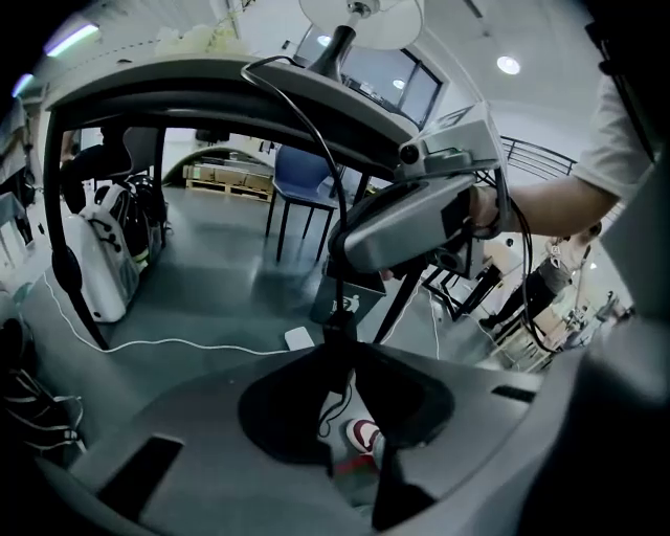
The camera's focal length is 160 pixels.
(1) Along the camera's viewing axis, how much farther is the blue chair near x=305, y=173 than point x=434, y=214?
[A] 49.3 centimetres
[B] 409.5 centimetres
[C] 99.8 centimetres
[D] 202.2 centimetres
Solution: C
(2) Pick the nearer of point x=453, y=335 and point x=276, y=202.
[A] point x=276, y=202
[B] point x=453, y=335
Solution: B
(3) Would point x=268, y=353 be more than 20 centimetres from the camera in this shot?
[A] No
[B] Yes
Solution: B
(4) Hey, which is nearer the camera, point x=216, y=165 or point x=265, y=265?
[A] point x=216, y=165
[B] point x=265, y=265
Solution: B
(5) In three-dimensional space, how far apart are the blue chair near x=305, y=173 and point x=265, y=265?
[A] 41.2 centimetres
[B] 74.0 centimetres
Solution: B
(6) From point x=216, y=165, how far is point x=434, y=214?
[A] 243.8 centimetres
[B] 379.7 centimetres
[C] 591.3 centimetres
Solution: A
(7) How far is point x=254, y=257 from where the picture was taken?
[A] 93.7 centimetres
[B] 204.5 centimetres
[C] 42.9 centimetres
[D] 446.2 centimetres
Solution: A
